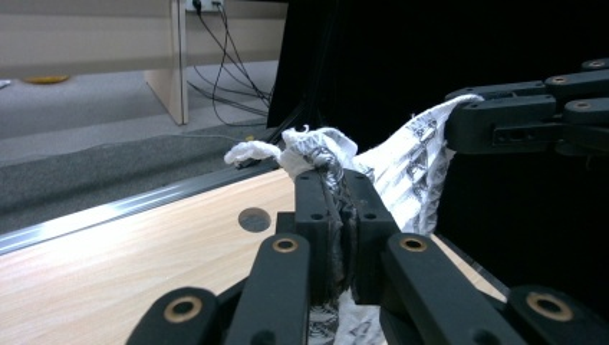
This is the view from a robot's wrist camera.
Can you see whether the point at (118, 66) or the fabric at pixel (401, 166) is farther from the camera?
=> The point at (118, 66)
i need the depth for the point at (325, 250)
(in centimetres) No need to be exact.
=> 8 centimeters
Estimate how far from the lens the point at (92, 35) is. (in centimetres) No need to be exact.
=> 119 centimeters
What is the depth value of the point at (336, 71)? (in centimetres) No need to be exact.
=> 133 centimeters
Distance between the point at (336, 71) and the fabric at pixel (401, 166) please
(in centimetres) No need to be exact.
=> 128 centimeters
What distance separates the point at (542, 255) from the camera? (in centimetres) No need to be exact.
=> 78 centimeters
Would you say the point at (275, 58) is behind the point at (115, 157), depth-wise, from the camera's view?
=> Yes
